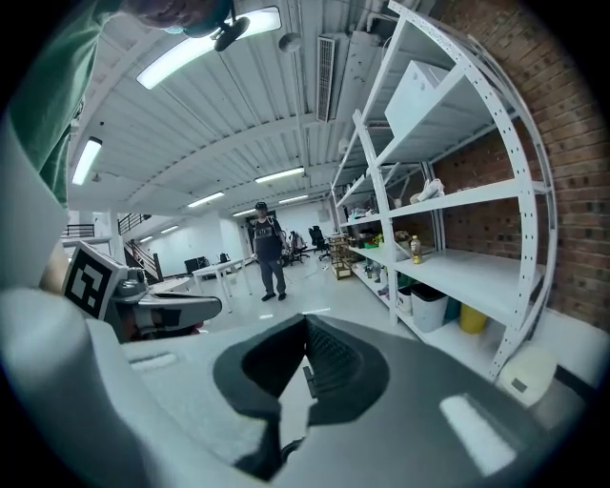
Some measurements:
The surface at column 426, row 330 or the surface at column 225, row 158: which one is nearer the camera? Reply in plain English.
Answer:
For the surface at column 426, row 330 versus the surface at column 225, row 158, closer to the camera is the surface at column 426, row 330.
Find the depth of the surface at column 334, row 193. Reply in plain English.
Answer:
Relative to the camera, the surface at column 334, row 193 sits at a depth of 3.08m.
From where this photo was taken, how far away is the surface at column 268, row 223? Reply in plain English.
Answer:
The distance between the lens and the surface at column 268, row 223 is 2.26m.
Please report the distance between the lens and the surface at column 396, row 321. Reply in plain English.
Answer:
Along the camera's viewing axis, the surface at column 396, row 321 is 1.12m out.
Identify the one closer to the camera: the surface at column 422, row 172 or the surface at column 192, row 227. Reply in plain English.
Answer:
In the depth comparison of the surface at column 422, row 172 and the surface at column 192, row 227, the closer one is the surface at column 422, row 172.
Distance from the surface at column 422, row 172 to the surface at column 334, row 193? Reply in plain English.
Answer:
Going straight from the surface at column 334, row 193 to the surface at column 422, row 172 covers 2.09m.
